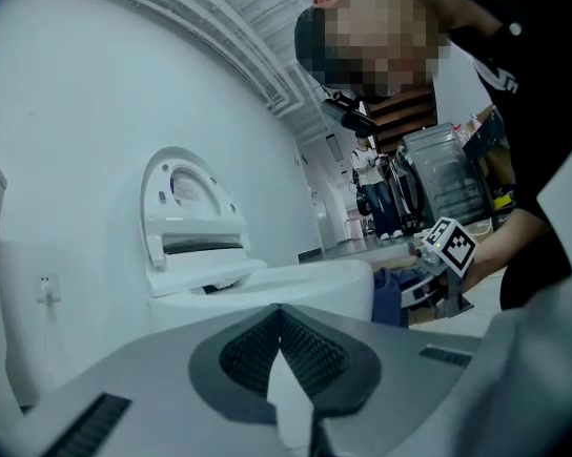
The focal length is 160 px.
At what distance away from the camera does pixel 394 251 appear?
3.692 feet

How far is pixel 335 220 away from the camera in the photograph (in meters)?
4.17

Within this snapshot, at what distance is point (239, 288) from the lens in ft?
1.57

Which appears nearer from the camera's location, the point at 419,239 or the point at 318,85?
the point at 419,239

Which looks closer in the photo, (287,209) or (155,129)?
(155,129)

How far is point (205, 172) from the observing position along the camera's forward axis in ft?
2.28

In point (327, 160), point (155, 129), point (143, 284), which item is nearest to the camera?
point (143, 284)

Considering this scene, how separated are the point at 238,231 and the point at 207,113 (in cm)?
95.9

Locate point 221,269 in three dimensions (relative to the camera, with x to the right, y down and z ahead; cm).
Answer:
(-19.3, 12.4, 44.8)

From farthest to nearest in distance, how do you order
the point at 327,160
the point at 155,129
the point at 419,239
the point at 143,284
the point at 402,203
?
the point at 327,160 > the point at 402,203 > the point at 419,239 > the point at 155,129 > the point at 143,284

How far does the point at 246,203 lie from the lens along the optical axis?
1071mm

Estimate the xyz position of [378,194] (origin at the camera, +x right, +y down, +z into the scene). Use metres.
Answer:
(1.234, -0.445, 1.960)

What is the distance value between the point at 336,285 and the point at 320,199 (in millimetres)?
3058

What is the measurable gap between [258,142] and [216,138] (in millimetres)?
606

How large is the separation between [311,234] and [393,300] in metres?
1.87

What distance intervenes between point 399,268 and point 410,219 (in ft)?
4.62

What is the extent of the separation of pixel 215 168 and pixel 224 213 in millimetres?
463

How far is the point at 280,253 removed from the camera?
1.28 metres

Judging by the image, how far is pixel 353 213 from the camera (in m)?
5.75

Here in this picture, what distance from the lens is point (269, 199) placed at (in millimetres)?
1362

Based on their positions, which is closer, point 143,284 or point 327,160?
point 143,284

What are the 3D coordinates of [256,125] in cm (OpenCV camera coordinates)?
(-31.4, -112.4, 152.7)

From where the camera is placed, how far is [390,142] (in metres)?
2.37
